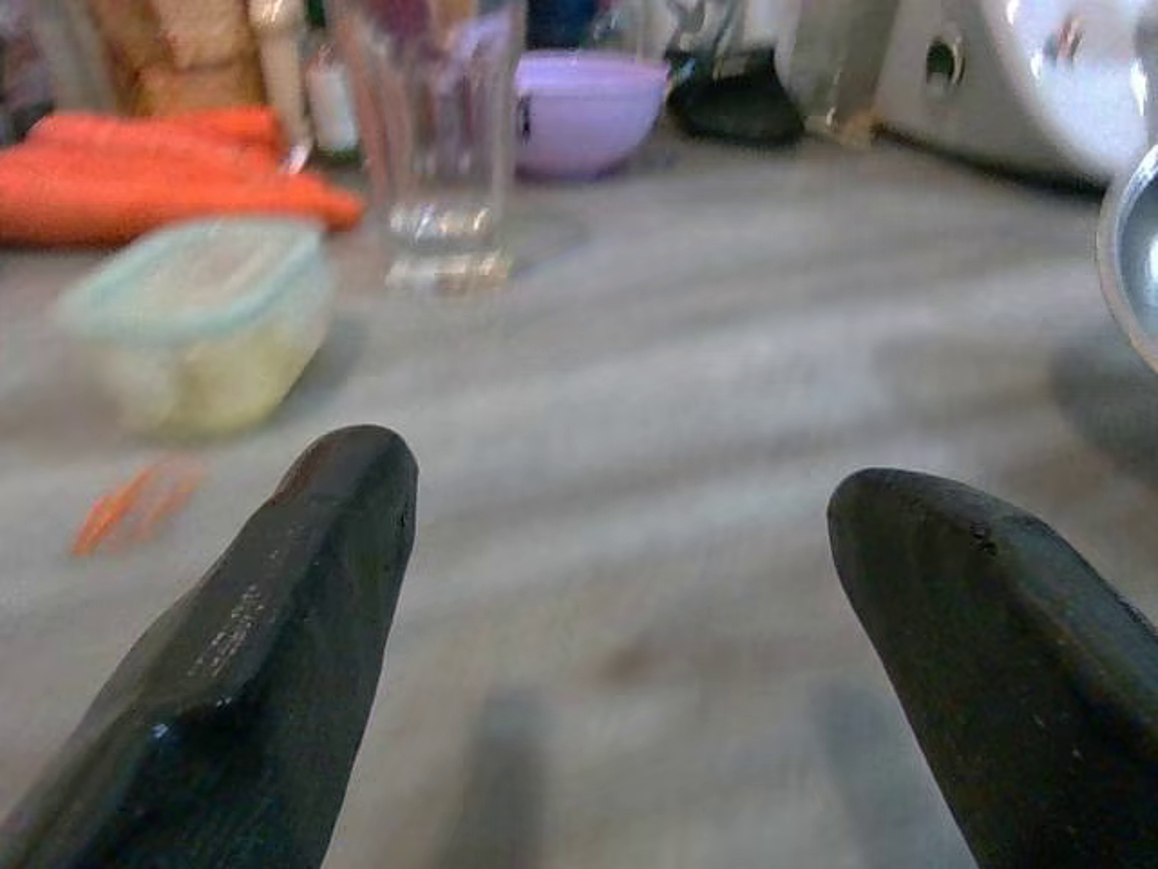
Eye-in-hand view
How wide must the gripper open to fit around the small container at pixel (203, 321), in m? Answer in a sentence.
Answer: From the image, the width of the small container at pixel (203, 321) is estimated at 0.082 m.
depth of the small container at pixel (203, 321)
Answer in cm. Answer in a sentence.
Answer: From where the picture was taken, the small container at pixel (203, 321) is about 21.1 cm away.
